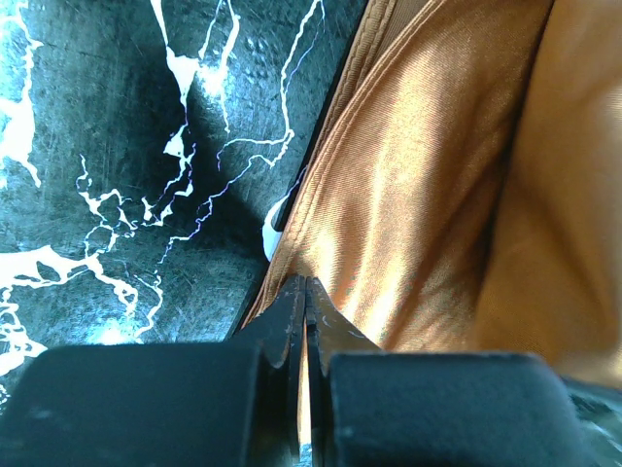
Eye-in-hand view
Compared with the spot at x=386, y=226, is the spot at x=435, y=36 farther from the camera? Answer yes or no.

no

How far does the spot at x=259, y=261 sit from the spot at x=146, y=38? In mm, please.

78 mm

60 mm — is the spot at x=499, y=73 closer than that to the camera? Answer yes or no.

no

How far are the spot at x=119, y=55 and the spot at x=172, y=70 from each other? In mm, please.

13 mm

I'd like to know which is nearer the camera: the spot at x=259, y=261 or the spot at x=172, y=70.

the spot at x=172, y=70

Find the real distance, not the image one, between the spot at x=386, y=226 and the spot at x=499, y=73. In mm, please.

69 mm

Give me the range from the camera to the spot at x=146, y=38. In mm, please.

92 mm

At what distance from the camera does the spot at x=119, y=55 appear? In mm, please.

91 mm

